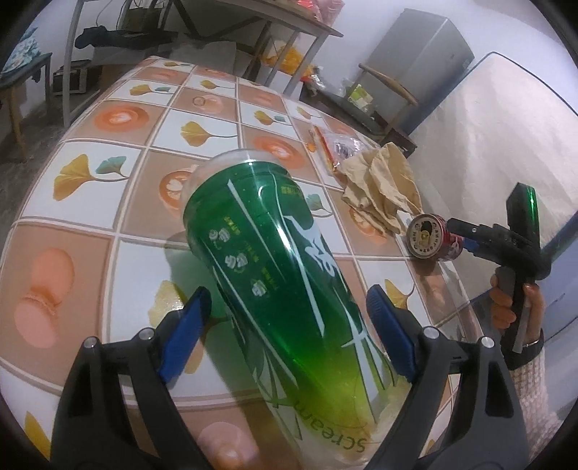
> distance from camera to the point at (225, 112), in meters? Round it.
0.27 m.
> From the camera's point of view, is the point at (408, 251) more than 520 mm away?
No.
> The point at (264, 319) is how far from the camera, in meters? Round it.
0.08 m.
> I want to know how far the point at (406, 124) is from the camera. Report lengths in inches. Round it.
69 in.
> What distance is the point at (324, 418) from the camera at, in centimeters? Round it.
7 cm.
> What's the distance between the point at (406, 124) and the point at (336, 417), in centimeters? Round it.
229 cm.
